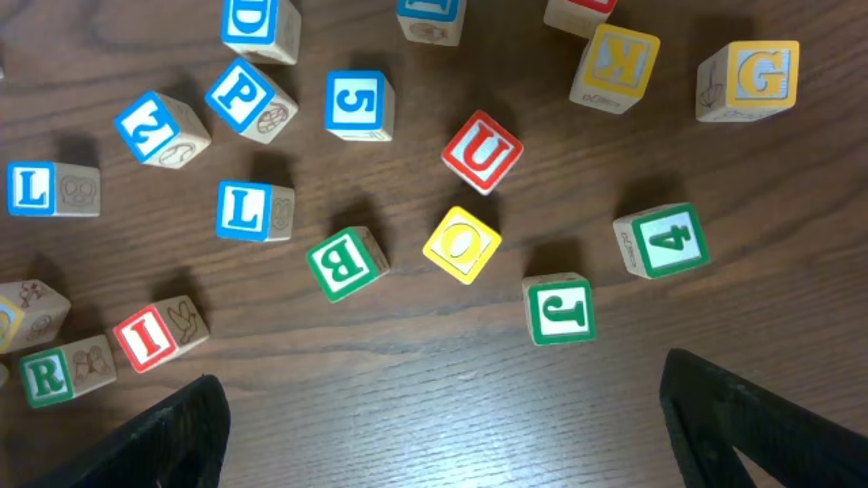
Query: need to line the fingers up with the red-lettered cube near [483, 151], which way, left or right?
A: right B: left
Result: A
Query: How much more must the gripper move forward for its fingers to be level with the red-lettered cube near [483, 151]?
A: 236 mm B: 385 mm C: 145 mm
Result: C
